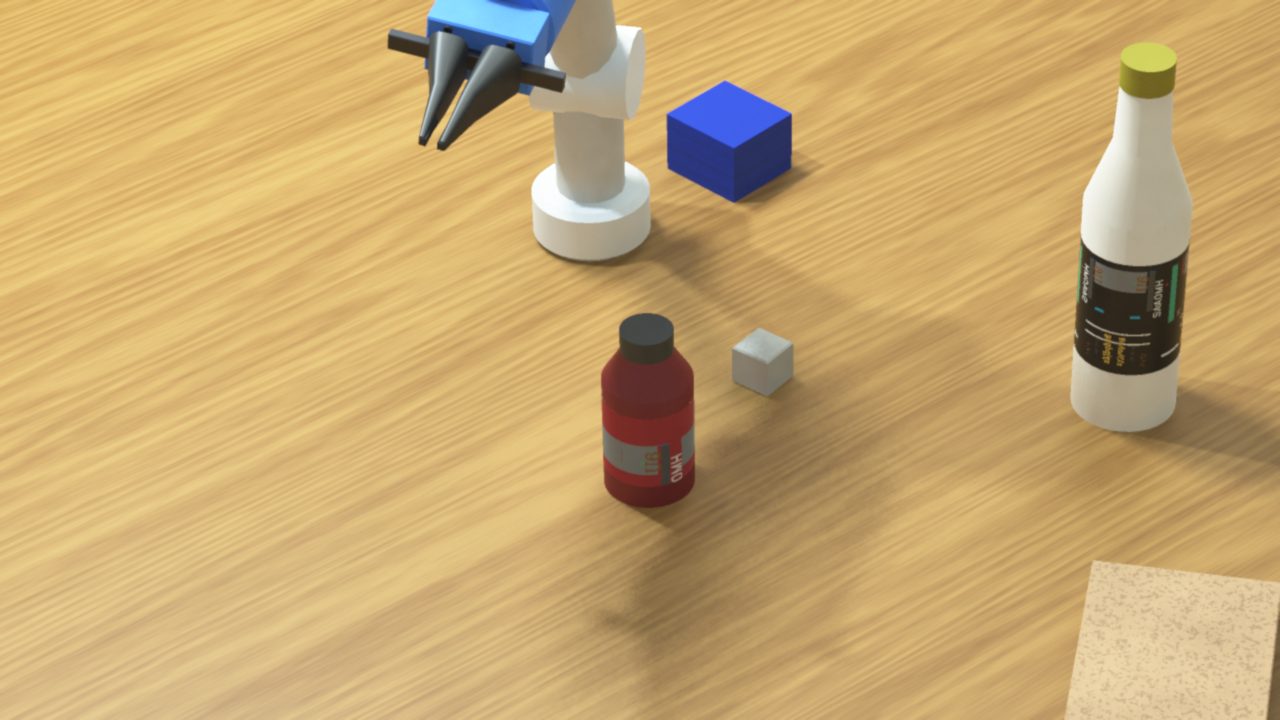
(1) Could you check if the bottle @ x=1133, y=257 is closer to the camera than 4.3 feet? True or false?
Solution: False.
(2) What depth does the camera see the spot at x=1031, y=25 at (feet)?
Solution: 8.1 feet.
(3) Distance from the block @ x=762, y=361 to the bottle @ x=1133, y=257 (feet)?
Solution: 0.7 feet.
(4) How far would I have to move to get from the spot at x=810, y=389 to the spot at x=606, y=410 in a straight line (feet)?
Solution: 0.5 feet.
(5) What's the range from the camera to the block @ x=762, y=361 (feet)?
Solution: 7.0 feet.
